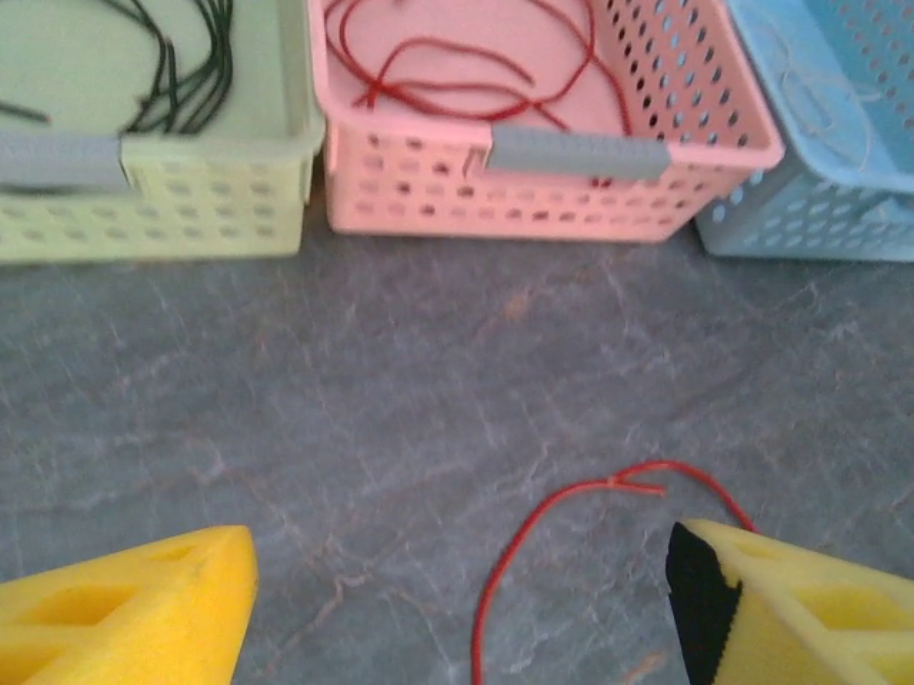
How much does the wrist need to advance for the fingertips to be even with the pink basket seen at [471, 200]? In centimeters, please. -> About 19.4 centimeters, forward only.
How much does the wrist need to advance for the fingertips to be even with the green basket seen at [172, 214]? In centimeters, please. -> About 14.9 centimeters, forward only.
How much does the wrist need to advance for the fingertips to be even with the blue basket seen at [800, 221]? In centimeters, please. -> About 22.8 centimeters, forward only.
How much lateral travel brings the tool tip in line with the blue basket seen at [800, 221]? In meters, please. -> Looks like 0.181 meters to the right.
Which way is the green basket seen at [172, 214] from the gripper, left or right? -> Looks like left.
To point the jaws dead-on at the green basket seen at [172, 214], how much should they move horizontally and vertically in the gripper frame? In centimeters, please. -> It's 11.3 centimeters to the left and 2.2 centimeters up in the gripper's frame.
